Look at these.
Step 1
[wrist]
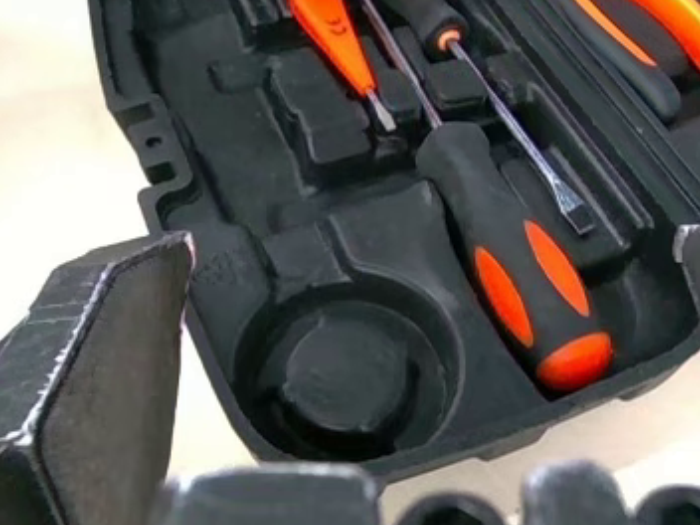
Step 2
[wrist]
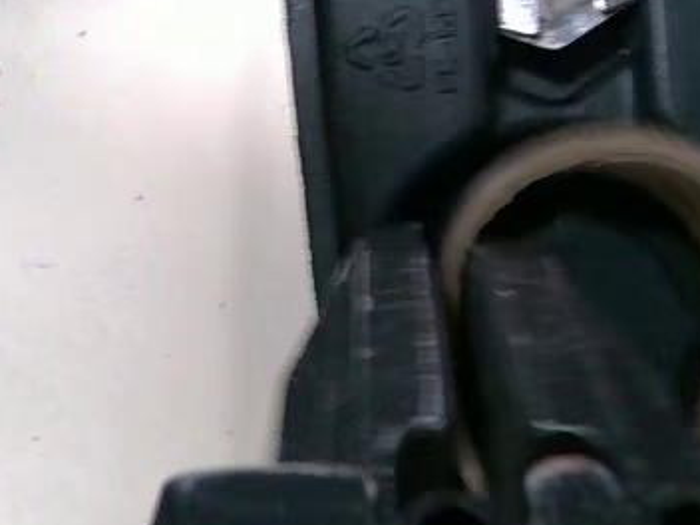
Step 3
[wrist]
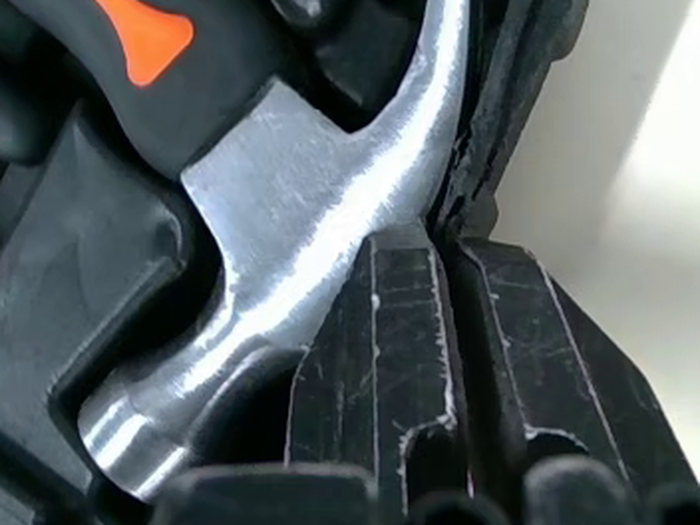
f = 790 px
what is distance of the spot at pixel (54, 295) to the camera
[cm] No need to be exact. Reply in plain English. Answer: Roughly 13 cm from the viewpoint.
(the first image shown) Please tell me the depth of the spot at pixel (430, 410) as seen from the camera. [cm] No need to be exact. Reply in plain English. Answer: Close to 20 cm.
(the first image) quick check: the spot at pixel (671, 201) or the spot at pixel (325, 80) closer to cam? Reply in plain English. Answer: It looks like the spot at pixel (671, 201) is nearer.
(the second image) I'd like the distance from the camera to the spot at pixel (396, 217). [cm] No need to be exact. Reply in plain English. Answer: Looks like 12 cm.
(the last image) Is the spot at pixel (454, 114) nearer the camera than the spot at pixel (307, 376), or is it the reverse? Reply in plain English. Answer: The spot at pixel (307, 376) is nearer the lens.
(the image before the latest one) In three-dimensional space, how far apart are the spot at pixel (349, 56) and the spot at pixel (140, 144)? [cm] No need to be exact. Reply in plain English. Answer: It's about 4 cm.
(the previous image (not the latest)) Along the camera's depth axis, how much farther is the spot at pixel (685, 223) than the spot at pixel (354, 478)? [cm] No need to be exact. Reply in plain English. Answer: Just about 5 cm.
